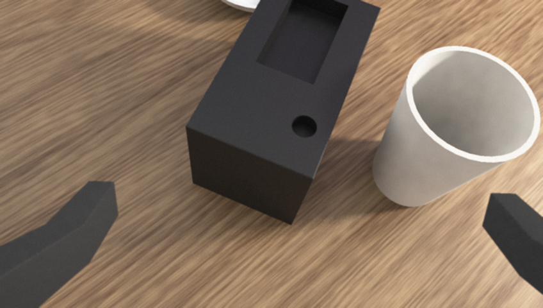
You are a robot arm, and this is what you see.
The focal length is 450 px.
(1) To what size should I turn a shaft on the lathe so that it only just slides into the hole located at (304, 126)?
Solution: ~1.4 centimetres
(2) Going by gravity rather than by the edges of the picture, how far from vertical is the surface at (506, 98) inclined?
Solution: ~7°
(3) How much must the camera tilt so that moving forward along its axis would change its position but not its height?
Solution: ~63°
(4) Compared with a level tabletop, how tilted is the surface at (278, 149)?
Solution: ~0°
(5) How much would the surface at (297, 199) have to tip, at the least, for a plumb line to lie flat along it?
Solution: ~0°
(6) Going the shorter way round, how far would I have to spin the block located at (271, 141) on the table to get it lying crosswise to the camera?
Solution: ~68°
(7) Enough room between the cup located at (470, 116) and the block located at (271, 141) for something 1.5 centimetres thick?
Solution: yes
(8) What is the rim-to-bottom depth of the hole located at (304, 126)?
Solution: ~0.9 centimetres
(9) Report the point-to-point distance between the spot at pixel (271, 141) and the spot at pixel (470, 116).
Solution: ~13.7 centimetres
